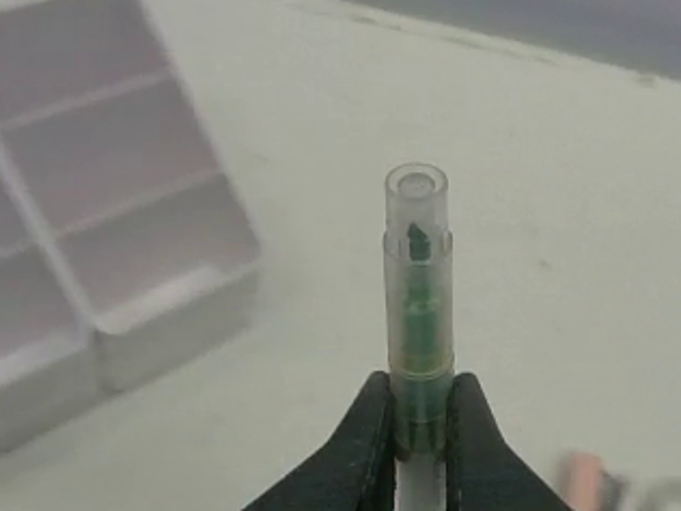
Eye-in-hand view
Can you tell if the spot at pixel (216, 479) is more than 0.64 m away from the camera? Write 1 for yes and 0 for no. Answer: 0
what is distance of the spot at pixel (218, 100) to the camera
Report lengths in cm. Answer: approx. 59.1 cm
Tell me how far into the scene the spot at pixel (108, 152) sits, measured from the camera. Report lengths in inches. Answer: approx. 17.4 in
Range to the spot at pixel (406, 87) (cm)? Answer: approx. 62.4 cm
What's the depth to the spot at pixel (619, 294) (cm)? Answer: approx. 55.1 cm
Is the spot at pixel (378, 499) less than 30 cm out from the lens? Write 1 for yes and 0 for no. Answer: 1
